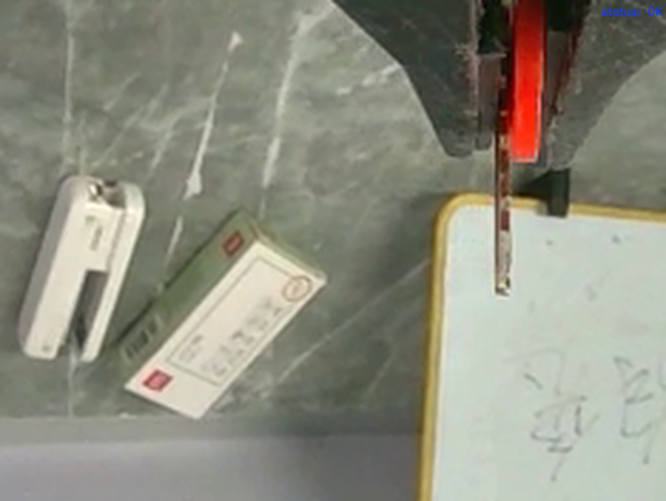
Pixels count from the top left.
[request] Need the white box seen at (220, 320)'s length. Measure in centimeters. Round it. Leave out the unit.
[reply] 11
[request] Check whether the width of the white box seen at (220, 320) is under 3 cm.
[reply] no
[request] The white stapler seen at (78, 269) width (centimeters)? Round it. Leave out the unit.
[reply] 4
